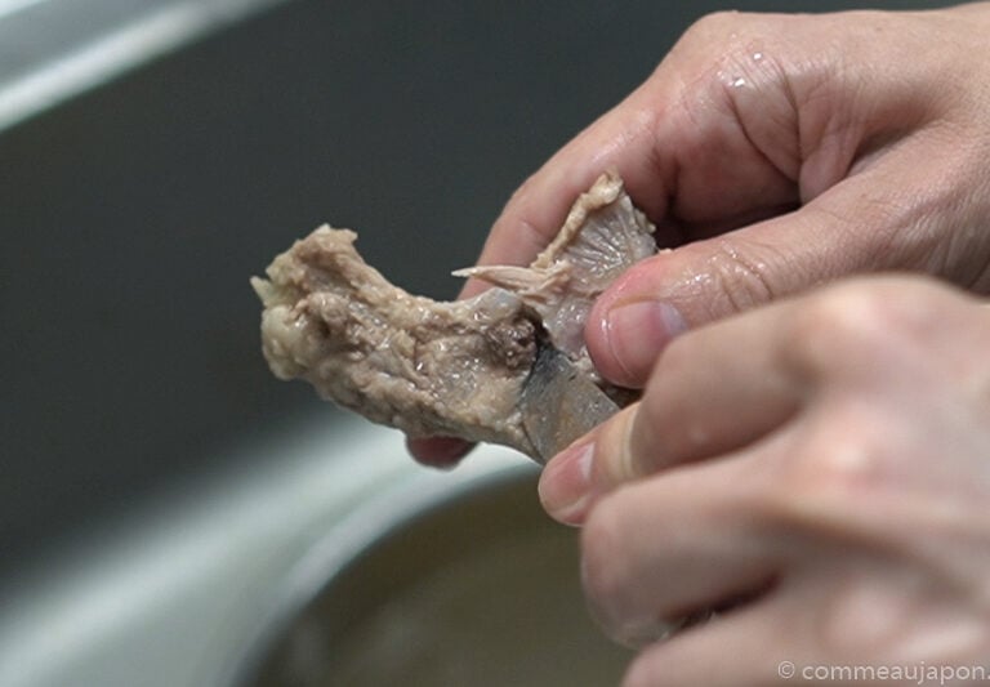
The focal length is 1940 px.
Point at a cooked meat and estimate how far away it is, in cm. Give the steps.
Pixel: (449, 337)
Edge pixels: (271, 360), (654, 248)
Size in pixels = √((654 - 271)² + (360 - 248)²) = 399 px
Real size ≈ 7.5 cm
Depth = focal length · real size / size in pixels = 1940 · 7.5 / 399 = 36.5 cm
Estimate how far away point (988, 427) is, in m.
0.26
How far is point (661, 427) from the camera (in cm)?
28.3
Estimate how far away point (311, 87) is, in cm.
46.3
